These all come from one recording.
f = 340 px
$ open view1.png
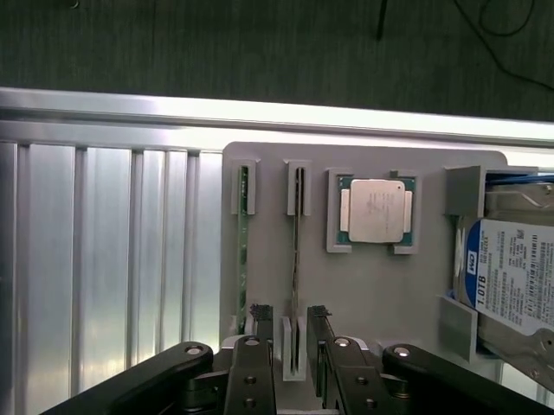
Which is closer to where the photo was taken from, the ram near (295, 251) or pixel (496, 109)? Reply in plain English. I'd say the ram near (295, 251).
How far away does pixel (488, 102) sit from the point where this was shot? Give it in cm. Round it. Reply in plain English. Approximately 112 centimetres.
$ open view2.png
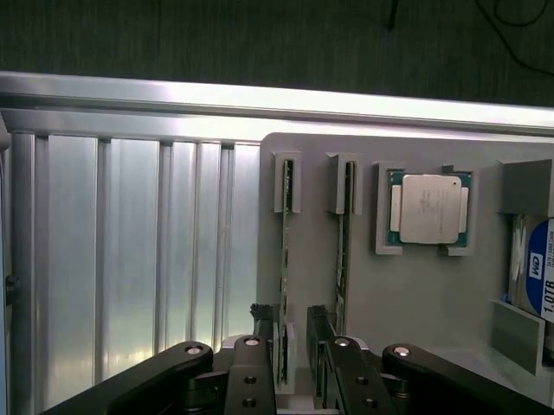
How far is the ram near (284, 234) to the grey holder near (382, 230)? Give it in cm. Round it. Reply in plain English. About 6 centimetres.
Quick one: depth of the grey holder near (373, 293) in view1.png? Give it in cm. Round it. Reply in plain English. It's about 25 centimetres away.
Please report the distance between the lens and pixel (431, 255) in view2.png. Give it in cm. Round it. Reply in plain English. Roughly 22 centimetres from the viewpoint.
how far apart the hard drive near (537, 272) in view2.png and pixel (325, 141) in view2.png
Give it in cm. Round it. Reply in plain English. About 15 centimetres apart.
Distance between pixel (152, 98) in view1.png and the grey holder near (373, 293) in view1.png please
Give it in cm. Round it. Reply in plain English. It comes to 21 centimetres.
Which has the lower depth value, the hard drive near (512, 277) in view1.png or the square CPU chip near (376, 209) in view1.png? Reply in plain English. The hard drive is in front.
